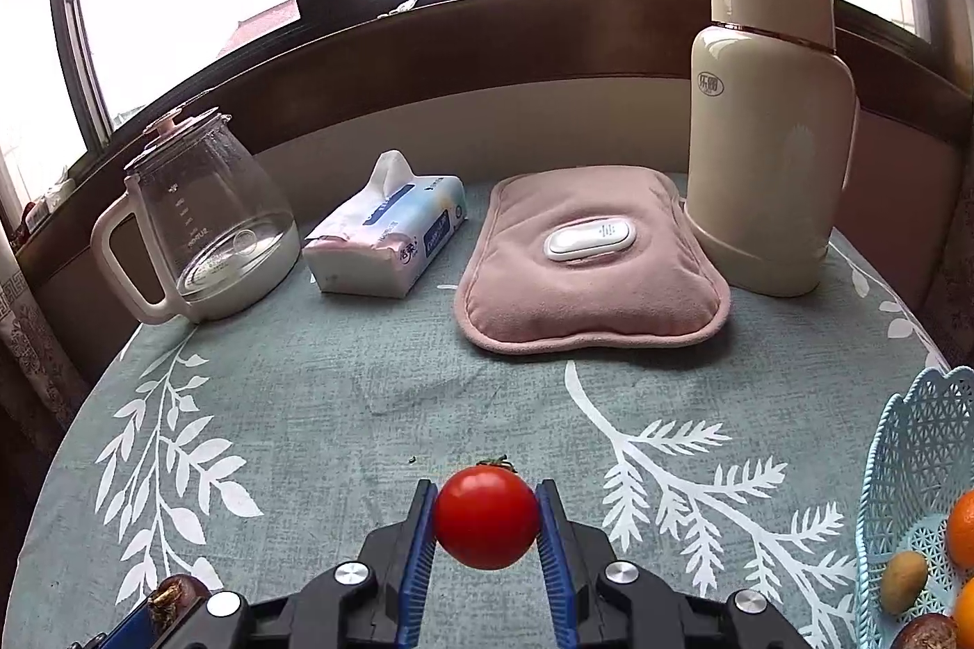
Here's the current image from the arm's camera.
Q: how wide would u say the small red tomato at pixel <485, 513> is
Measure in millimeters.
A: About 28 mm across.
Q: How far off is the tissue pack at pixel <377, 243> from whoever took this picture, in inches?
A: 11.4 in or so.
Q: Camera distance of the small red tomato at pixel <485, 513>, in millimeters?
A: It's about 102 mm away.
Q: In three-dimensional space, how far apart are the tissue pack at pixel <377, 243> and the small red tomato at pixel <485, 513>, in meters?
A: Roughly 0.243 m.
